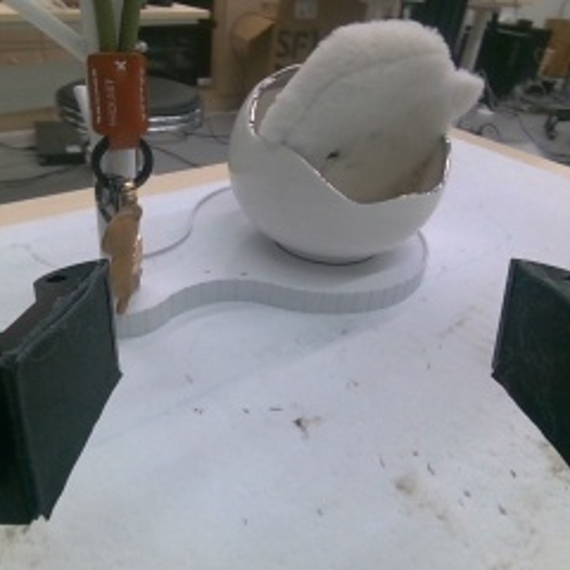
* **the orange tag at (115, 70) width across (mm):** 22
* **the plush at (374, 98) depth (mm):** 258
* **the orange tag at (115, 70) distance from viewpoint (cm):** 21
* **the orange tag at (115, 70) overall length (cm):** 4
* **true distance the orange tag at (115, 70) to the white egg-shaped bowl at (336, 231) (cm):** 14
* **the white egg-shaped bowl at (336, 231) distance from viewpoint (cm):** 29
